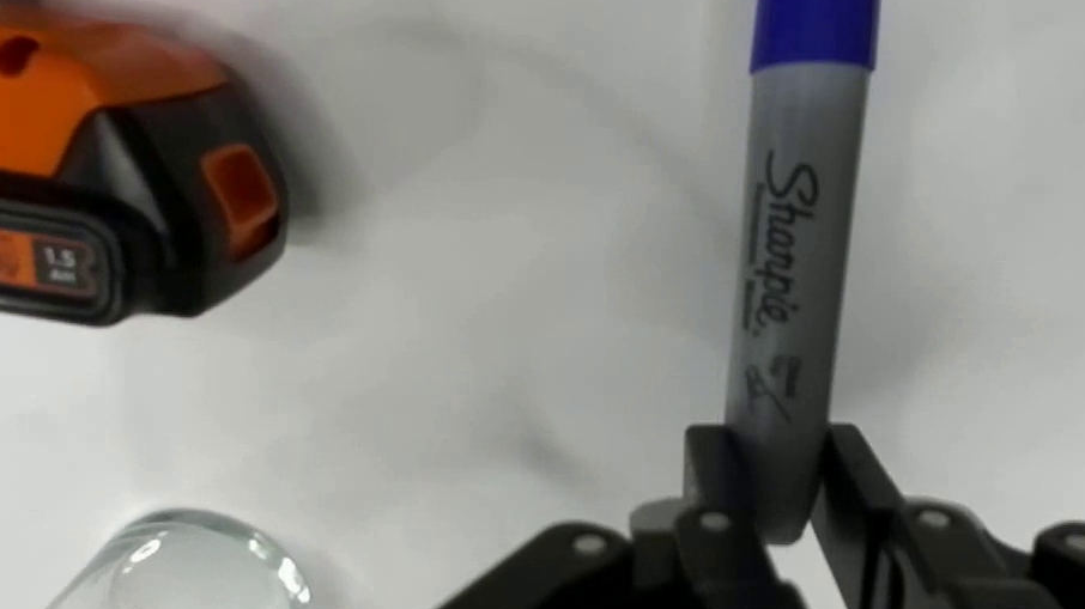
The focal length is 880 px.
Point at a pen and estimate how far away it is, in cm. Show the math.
Pixel: (813, 84)
Edges: (742, 240), (847, 250)
Size in pixels = √((847 − 742)² + (250 − 240)²) = 105 px
Real size ≈ 1.8 cm
Distance = focal length × real size / size in pixels = 880 × 1.8 / 105 = 15.1 cm
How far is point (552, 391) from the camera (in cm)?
26.8
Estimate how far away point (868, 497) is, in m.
0.139
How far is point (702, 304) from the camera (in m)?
0.252
